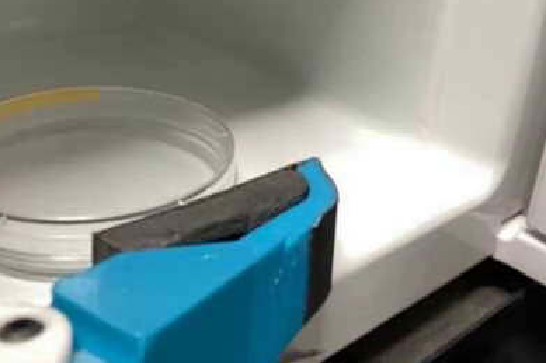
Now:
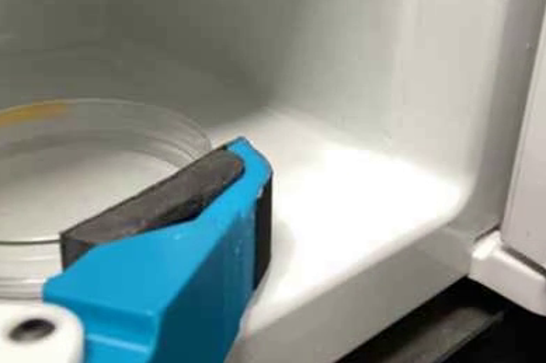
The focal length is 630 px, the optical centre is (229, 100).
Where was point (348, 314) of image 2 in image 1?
[389, 284]
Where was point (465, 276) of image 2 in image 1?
[489, 257]
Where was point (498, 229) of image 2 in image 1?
[524, 213]
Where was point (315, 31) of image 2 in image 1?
[355, 24]
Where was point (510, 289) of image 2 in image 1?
[532, 269]
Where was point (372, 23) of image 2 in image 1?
[414, 17]
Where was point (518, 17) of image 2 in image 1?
out of view
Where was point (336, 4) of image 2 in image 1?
out of view
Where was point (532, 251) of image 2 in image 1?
out of view
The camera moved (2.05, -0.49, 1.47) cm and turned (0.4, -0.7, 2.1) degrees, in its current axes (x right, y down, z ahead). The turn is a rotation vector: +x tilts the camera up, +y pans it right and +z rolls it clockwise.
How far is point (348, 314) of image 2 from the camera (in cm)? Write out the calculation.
Same point in image 1: (389, 284)
Lens distortion: small
With the camera's turn undone = (389, 284) rotated by (-0.4, 0.7, -2.1) degrees = (404, 283)
Disparity in x = 404 - 348 = 56 px
Pixels from centre = 404 - 229 = 175 px
Depth = (focal length × move right - pixels from centre × move ahead) / disparity = (630 × 2.05 - 175 × 1.47) / 56 = (1291.5 - 257.25) / 56 = 1034.25 / 56 = 18.5 cm
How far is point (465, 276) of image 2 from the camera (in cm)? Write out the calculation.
Same point in image 1: (489, 257)
Lens distortion: small
With the camera's turn undone = (489, 257) rotated by (-0.4, 0.7, -2.1) degrees = (504, 253)
Disparity in x = 504 - 465 = 39 px
Pixels from centre = 504 - 229 = 275 px
Depth = (focal length × move right - pixels from centre × move ahead) / disparity = (630 × 2.05 - 275 × 1.47) / 39 = (1291.5 - 404.25) / 39 = 887.25 / 39 = 22.8 cm
